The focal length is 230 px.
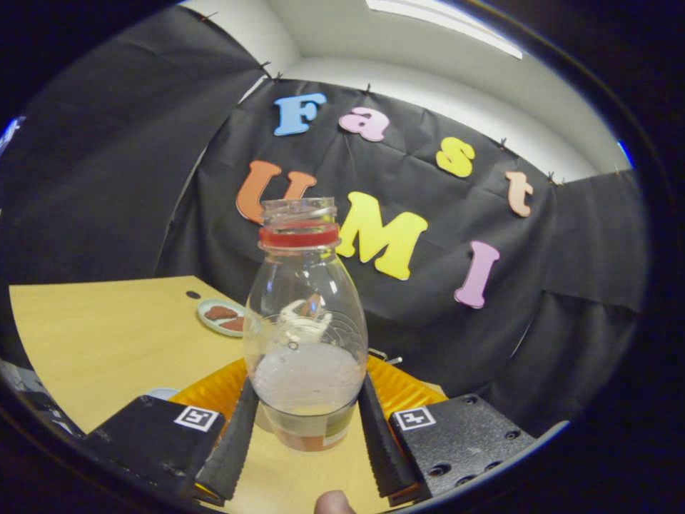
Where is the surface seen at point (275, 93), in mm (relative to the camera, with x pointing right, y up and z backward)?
(-351, 1172, -1058)

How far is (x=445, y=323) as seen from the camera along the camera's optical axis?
0.826 metres

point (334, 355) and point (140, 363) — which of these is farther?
point (140, 363)

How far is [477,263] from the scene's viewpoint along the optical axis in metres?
0.854

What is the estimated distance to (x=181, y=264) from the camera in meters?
0.887

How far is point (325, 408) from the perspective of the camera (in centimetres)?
9.0

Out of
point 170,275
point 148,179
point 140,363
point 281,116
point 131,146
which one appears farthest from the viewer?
point 281,116

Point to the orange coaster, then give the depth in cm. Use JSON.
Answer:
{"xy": [407, 389], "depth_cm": 9.5}

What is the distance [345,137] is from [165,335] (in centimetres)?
113.5

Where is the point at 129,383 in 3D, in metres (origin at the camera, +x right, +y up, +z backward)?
(-0.378, -0.269, -0.226)

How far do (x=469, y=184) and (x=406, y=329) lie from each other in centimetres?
78.6

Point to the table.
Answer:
[108,335]

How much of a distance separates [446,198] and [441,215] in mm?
97

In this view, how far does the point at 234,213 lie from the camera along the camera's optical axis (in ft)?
3.010

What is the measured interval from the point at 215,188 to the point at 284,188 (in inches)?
13.33

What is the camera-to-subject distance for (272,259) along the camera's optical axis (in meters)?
0.091

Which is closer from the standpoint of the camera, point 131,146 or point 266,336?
point 266,336

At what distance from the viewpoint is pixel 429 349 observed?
817 mm

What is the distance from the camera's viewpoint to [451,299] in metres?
0.834
